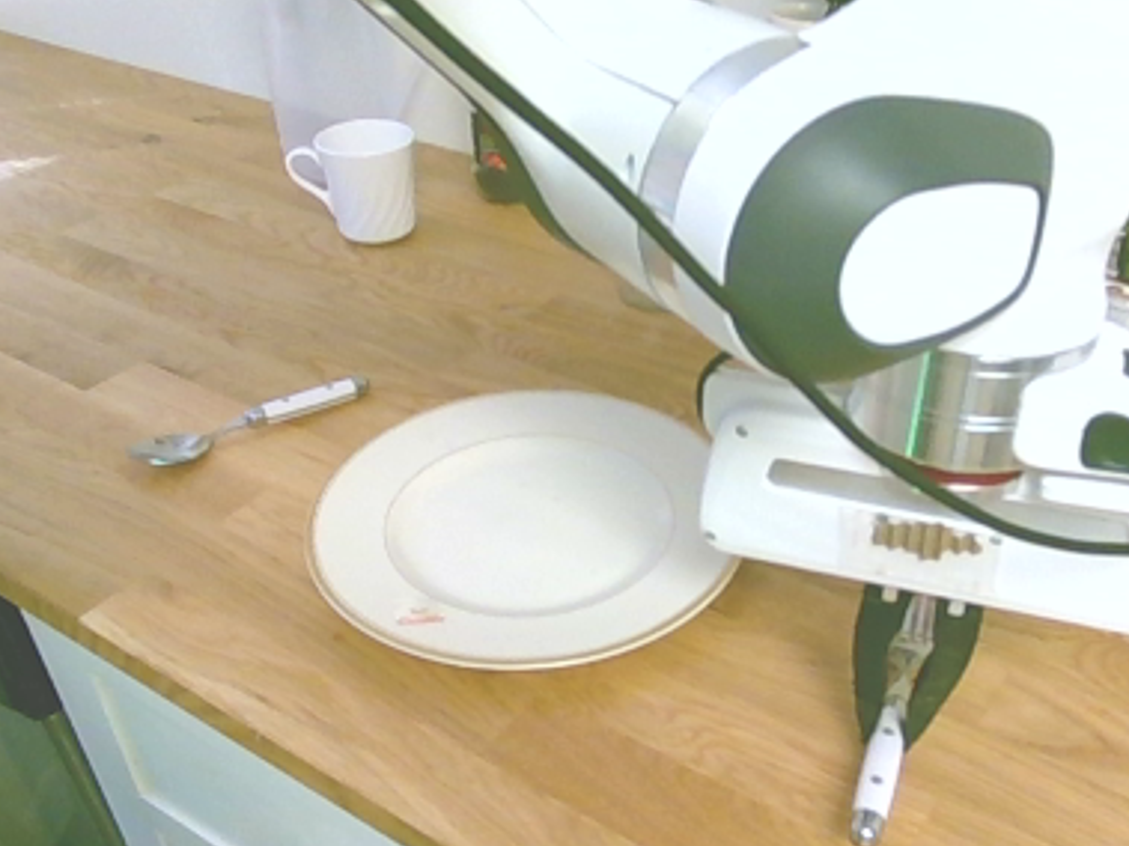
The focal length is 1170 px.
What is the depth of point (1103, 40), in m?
0.328
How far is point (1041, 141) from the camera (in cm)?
31.9
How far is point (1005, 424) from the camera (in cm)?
39.5
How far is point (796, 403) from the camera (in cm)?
44.9
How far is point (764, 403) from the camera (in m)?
0.453
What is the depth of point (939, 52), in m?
0.311
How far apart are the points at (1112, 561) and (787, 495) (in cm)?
12.4
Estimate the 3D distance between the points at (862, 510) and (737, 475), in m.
0.052
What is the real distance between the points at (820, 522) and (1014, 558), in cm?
7.5
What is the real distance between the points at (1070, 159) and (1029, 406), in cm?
8.2
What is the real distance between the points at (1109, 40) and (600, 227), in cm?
15.5
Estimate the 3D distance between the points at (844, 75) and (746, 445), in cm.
18.5
